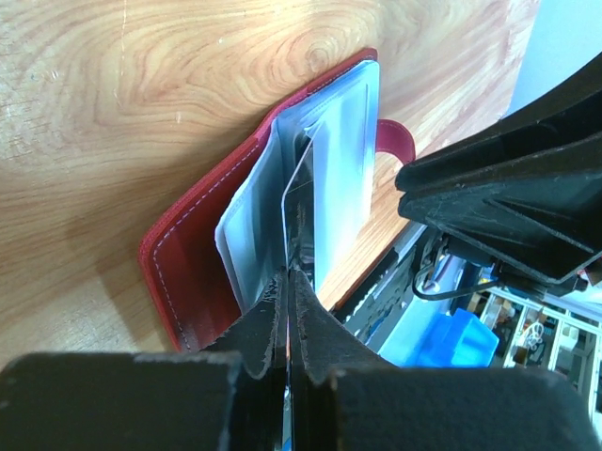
closer to camera (pixel [167, 115] vs pixel [277, 43]) ... Pixel [167, 115]
point-to-point distance pixel [167, 115]–pixel [550, 180] ... 137 mm
distance pixel [46, 217] to pixel [192, 316] ... 60 mm
foreground pick, pixel [550, 180] vs pixel [46, 217] ... Pixel [46, 217]
pixel [223, 73] depth (from camera) ... 126 mm
distance from camera to pixel [562, 330] ... 5039 mm
pixel [192, 316] depth estimate ... 140 mm
distance between pixel [277, 43] and pixel [223, 73] ... 29 mm
